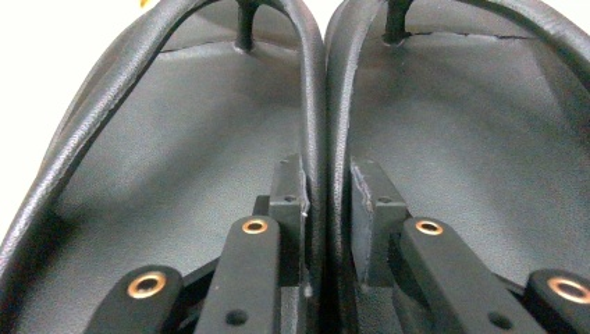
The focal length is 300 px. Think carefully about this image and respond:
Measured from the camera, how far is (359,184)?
0.083 metres

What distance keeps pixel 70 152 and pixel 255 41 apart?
0.129 meters

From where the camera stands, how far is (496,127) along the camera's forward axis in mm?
154

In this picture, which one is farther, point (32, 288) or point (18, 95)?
point (18, 95)

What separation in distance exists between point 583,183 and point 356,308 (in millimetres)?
116

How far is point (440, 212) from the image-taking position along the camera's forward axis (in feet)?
0.377

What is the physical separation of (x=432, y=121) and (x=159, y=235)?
0.451 ft

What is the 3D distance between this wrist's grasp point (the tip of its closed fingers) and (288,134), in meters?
0.044

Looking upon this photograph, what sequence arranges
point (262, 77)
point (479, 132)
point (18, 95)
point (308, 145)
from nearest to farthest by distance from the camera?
point (308, 145) < point (479, 132) < point (262, 77) < point (18, 95)

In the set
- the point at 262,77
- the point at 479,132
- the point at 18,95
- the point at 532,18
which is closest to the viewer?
the point at 532,18

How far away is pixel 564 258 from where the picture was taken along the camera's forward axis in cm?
10.3

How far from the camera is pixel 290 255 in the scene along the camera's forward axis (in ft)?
0.246

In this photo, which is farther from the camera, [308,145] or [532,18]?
[532,18]

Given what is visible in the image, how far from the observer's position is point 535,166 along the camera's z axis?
13.4 centimetres

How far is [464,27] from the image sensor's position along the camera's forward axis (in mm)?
191

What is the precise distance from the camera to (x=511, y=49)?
183 mm

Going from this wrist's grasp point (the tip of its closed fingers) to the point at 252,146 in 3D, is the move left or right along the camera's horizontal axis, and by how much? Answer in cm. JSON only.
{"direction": "left", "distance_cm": 2.9}

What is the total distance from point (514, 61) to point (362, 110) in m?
0.101

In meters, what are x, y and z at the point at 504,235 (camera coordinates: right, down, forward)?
(0.076, 0.025, 0.109)

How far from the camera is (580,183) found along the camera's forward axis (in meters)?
0.126

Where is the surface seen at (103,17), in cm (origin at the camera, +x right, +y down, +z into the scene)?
(-20.8, -16.3, 32.8)

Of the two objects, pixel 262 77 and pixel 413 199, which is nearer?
pixel 413 199

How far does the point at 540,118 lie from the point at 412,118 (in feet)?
0.216

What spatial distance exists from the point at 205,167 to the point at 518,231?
12.7 cm

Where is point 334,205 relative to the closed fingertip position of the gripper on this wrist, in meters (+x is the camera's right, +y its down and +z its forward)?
(0.003, 0.005, -0.024)

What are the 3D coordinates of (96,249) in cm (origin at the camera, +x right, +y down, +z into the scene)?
(-6.8, 2.9, 10.4)

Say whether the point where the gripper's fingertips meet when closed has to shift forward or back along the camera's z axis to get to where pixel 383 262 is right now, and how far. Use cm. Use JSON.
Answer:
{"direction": "back", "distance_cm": 3.7}
